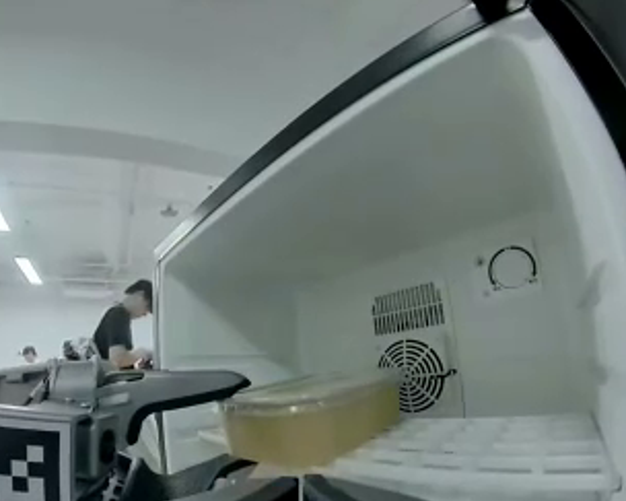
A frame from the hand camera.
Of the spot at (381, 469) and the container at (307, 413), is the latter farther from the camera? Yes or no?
Yes
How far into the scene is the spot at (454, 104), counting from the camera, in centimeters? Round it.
15 cm
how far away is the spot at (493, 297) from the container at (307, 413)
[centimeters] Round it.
21 cm
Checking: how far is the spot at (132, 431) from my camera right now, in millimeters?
154 mm
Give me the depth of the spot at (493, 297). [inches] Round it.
11 in
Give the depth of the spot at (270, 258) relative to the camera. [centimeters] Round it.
32 cm
